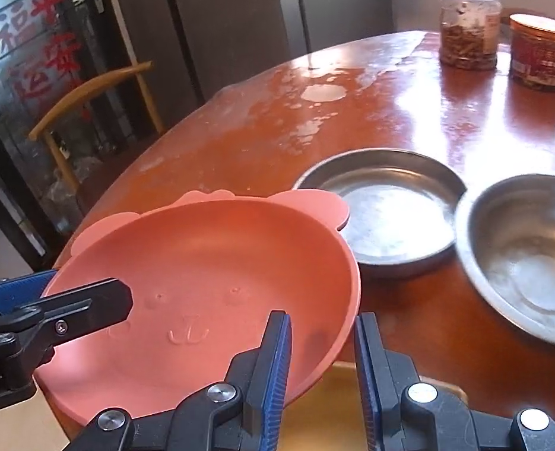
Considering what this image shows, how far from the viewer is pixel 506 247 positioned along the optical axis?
0.221m

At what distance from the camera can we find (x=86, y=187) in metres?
1.095

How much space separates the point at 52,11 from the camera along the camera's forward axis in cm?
114.0

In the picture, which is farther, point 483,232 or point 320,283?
point 483,232

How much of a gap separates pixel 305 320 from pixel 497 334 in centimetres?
12.8

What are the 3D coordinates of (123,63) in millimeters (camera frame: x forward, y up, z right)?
(1489, 748, -741)

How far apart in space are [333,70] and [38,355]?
0.544 meters

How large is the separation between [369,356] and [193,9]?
1214 mm

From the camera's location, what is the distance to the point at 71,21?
4.033 feet

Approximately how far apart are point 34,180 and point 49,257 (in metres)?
0.387

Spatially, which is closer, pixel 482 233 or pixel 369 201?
pixel 482 233

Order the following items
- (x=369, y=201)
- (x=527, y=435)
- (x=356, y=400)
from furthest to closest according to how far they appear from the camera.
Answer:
(x=369, y=201), (x=356, y=400), (x=527, y=435)

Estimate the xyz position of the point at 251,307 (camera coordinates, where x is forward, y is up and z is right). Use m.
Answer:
(0.165, -0.037, -0.012)

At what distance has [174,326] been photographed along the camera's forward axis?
0.168 meters

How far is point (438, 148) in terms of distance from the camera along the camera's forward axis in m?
0.330

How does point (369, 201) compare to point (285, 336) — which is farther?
point (369, 201)

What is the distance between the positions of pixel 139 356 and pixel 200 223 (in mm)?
76

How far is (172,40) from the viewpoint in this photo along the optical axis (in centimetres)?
118.4

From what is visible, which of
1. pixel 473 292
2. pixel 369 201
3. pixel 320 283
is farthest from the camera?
pixel 369 201

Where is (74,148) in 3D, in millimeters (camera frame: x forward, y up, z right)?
(1501, 353, -961)

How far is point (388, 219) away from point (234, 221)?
137mm

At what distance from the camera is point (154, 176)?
1.315ft

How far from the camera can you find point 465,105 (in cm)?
38.4
